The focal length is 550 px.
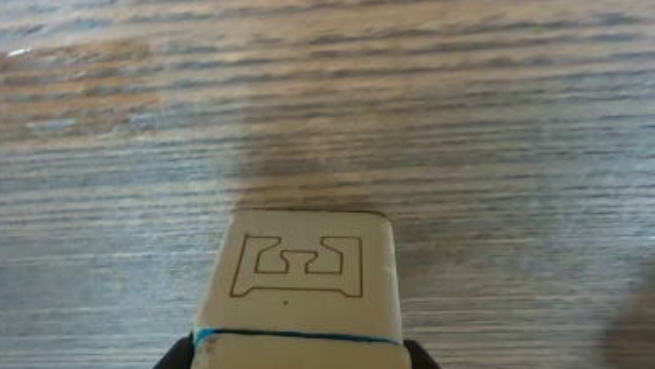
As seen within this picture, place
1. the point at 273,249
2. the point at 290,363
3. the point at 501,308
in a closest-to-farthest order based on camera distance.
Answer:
1. the point at 290,363
2. the point at 273,249
3. the point at 501,308

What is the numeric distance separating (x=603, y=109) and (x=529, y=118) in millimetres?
12

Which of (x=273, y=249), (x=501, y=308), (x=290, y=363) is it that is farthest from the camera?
(x=501, y=308)

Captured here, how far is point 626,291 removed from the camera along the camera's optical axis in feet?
0.369

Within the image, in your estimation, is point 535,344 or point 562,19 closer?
point 562,19

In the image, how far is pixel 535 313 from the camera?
117mm

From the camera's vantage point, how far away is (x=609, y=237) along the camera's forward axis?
10.5cm

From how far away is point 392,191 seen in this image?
0.101 meters

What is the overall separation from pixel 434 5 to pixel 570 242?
0.053 meters

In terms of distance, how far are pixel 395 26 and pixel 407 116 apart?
16 millimetres

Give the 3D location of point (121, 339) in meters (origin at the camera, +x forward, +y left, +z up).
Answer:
(0.126, 0.048, -0.036)

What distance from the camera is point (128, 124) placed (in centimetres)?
9.6

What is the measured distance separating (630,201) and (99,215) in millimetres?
99

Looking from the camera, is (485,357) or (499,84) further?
(485,357)

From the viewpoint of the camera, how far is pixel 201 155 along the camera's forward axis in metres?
0.099

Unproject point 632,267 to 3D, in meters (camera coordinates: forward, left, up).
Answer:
(0.109, -0.058, -0.016)

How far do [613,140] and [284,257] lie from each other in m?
0.059

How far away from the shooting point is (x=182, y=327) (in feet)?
0.403

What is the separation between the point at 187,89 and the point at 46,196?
38 millimetres

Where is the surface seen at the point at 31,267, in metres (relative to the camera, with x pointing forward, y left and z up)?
(0.115, 0.063, -0.018)

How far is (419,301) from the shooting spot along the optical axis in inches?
4.57

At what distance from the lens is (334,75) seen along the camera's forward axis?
0.295ft

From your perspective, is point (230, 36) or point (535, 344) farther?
point (535, 344)
